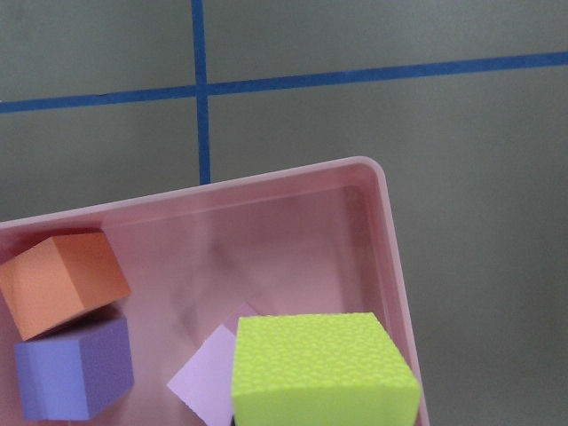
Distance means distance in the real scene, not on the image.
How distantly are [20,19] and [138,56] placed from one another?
0.128 metres

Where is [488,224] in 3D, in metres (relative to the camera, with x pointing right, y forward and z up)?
(0.158, 0.316, -0.010)

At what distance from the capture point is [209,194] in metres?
0.268

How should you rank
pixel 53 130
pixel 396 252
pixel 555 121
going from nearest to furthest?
pixel 396 252, pixel 555 121, pixel 53 130

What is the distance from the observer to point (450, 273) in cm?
32.1

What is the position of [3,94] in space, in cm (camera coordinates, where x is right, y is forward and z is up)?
(-26.8, 38.9, 11.2)

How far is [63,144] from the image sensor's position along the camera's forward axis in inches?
14.90

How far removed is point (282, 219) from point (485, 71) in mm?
195

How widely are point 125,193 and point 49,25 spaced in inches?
6.84

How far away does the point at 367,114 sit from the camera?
0.329m

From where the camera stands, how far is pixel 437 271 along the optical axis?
323 millimetres

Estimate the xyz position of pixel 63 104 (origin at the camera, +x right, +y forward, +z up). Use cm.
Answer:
(-20.4, 37.7, 9.9)

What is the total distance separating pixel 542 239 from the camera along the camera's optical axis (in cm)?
30.9

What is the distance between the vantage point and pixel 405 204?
0.327m

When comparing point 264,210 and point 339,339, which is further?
point 264,210

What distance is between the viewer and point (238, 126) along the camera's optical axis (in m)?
0.349

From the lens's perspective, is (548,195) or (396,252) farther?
(548,195)

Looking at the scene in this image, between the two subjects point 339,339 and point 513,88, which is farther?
point 513,88

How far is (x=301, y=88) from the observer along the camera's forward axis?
1.111 ft

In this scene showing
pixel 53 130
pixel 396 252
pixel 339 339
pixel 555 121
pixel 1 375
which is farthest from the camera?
pixel 53 130

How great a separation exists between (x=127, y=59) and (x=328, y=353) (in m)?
0.334

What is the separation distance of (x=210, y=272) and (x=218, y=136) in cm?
11.7

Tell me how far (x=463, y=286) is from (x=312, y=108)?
0.609 ft
